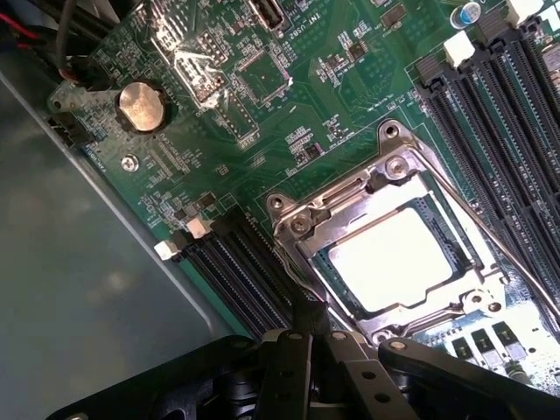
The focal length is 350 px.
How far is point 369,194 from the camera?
0.454 feet

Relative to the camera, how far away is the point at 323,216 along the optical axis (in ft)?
0.484

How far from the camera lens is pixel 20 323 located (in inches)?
7.71

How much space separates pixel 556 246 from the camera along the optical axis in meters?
0.138

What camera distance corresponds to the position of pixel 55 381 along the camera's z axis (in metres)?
0.210

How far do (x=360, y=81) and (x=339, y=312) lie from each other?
0.342 feet

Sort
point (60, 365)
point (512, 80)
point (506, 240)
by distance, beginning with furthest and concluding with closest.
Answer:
1. point (60, 365)
2. point (506, 240)
3. point (512, 80)

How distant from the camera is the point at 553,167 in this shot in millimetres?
127

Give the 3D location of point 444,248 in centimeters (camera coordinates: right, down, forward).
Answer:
(6.9, 1.4, 14.3)

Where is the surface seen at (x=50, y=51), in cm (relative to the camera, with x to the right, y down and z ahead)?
(-9.0, -6.4, 13.3)

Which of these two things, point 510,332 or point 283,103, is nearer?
point 283,103

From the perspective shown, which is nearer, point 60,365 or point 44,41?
point 44,41

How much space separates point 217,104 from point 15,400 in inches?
9.36

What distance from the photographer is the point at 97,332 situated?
0.190 metres

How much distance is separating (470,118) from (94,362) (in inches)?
8.95

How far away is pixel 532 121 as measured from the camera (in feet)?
0.405

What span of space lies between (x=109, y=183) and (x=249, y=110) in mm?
78

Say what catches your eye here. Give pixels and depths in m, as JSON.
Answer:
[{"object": "small square pale-silvery cpu", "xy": [398, 263], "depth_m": 0.147}]
